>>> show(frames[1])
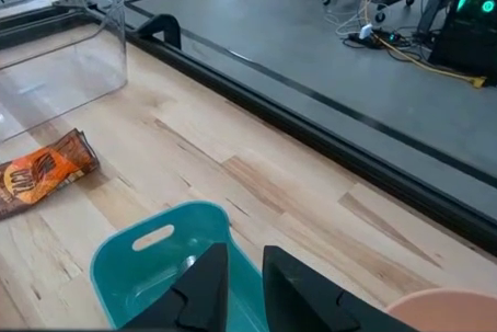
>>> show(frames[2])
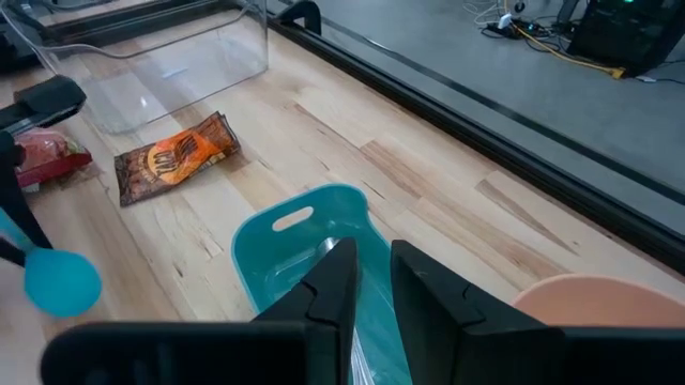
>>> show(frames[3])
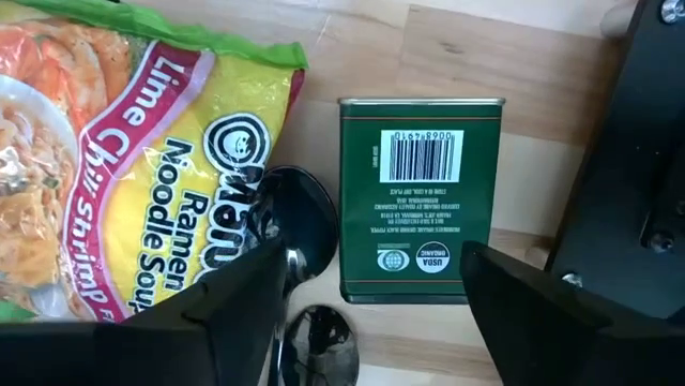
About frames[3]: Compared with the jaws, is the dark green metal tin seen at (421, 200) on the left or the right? right
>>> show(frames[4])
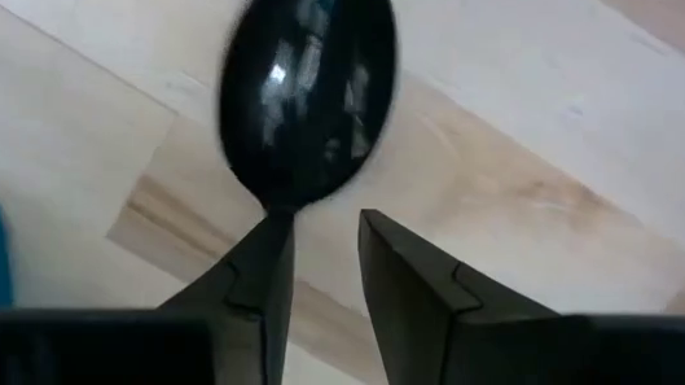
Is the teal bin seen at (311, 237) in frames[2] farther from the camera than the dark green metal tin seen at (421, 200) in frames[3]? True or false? true
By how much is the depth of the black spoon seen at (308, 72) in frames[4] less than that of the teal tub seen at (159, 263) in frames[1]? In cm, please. 18.0cm
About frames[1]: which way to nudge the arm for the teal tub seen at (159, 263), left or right left
